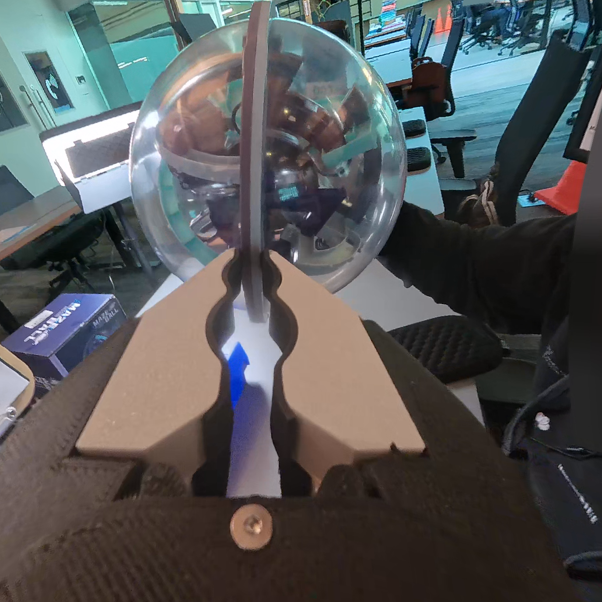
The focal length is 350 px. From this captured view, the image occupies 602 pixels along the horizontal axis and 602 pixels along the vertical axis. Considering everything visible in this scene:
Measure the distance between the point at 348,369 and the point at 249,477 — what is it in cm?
49.7

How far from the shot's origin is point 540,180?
267.5 cm

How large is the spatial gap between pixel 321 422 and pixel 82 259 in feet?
9.880

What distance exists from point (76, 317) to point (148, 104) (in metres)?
0.607

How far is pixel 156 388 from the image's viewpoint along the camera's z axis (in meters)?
0.073

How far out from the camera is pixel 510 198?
120.9 cm

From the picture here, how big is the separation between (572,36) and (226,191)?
528.1 centimetres

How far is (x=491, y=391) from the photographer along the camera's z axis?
25.19 inches

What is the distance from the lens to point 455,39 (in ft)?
9.441

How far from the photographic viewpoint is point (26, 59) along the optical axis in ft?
13.987

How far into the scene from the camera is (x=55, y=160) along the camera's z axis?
22.31 inches

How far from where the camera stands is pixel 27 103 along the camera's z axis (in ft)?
13.576

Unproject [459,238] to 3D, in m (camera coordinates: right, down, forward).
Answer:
(0.229, -0.095, 0.563)

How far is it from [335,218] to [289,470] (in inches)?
16.97

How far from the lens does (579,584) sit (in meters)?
0.355

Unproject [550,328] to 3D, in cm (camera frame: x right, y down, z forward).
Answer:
(29.1, 3.2, 47.0)

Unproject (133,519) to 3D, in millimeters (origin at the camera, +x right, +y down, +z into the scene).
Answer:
(-25, 32, 49)

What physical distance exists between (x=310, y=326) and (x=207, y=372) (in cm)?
3.0
